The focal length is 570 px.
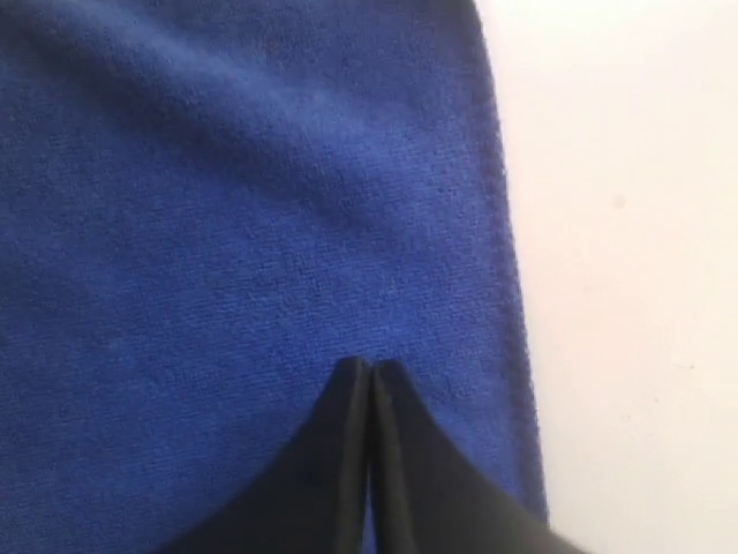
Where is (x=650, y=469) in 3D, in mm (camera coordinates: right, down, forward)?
(76, 58, 154)

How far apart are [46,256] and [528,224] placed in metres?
0.118

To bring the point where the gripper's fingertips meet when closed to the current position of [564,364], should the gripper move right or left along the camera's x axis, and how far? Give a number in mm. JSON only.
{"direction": "right", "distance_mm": 52}

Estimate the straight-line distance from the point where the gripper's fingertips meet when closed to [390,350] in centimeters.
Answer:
2.3

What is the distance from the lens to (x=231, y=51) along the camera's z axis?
0.138 metres

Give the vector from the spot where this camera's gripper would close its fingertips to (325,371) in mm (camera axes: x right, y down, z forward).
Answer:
(-10, -3, 20)

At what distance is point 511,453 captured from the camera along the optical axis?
147mm

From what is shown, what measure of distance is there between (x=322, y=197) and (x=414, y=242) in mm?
25

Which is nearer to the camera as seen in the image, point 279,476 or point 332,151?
point 279,476

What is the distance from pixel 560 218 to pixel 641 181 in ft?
0.077

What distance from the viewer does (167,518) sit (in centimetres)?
14.0

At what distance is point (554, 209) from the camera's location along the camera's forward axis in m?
0.148

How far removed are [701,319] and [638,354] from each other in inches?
0.78

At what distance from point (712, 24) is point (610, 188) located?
5.1 centimetres

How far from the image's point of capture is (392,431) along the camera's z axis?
0.286 feet

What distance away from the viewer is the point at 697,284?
15.3cm

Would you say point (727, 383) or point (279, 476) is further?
point (727, 383)

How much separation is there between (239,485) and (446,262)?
0.075 metres

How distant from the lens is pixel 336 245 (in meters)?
0.140

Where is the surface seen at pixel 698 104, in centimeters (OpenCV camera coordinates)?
(8.7, -3.9, 15.1)

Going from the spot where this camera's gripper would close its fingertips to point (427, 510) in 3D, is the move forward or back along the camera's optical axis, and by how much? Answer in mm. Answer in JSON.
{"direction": "back", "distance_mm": 54}

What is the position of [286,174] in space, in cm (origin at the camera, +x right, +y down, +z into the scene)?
(-1.9, -1.9, 13.7)

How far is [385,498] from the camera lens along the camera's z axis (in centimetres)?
7.6

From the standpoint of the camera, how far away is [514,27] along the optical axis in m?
0.145

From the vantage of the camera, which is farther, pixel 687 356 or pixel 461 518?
pixel 687 356
